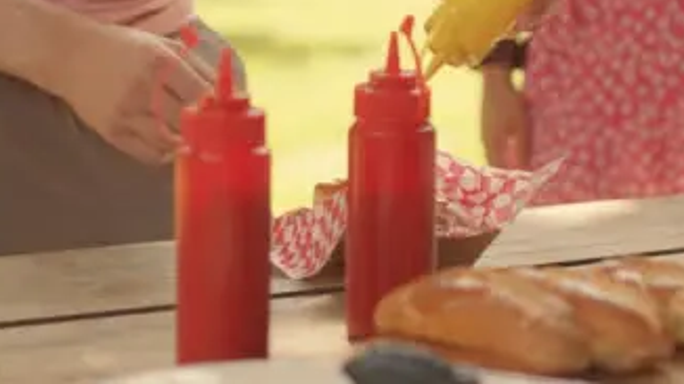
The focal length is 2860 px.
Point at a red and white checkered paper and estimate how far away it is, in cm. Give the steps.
Pixel: (454, 212)
Opposite edges: (273, 244), (554, 173)
Apparent size = √((554 − 273)² + (244 − 173)²) = 290 px
True size ≈ 21.3 cm
Distance from the camera = focal length × true size / apparent size = 2860 × 21.3 / 290 = 210.1 cm
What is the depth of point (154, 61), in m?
2.05
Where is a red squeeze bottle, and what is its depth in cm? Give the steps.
Pixel: (223, 227)
Opposite edges: (223, 51), (223, 357)
Apparent size = 357 − 51 = 306 px
True size ≈ 19.4 cm
Distance from the camera = focal length × true size / apparent size = 2860 × 19.4 / 306 = 181.3 cm
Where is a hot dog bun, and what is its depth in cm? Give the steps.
Pixel: (487, 322)
Opposite edges: (382, 301), (586, 343)
Apparent size = √((586 − 382)² + (343 − 301)²) = 208 px
True size ≈ 13.3 cm
Distance from the camera = focal length × true size / apparent size = 2860 × 13.3 / 208 = 182.9 cm
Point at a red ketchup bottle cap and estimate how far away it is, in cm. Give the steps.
Pixel: (223, 116)
Opposite edges: (219, 150), (229, 51)
Apparent size = √((229 − 219)² + (150 − 51)²) = 100 px
True size ≈ 6.3 cm
Distance from the camera = focal length × true size / apparent size = 2860 × 6.3 / 100 = 180.2 cm
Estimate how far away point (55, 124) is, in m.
2.35
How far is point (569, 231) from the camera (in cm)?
228.3
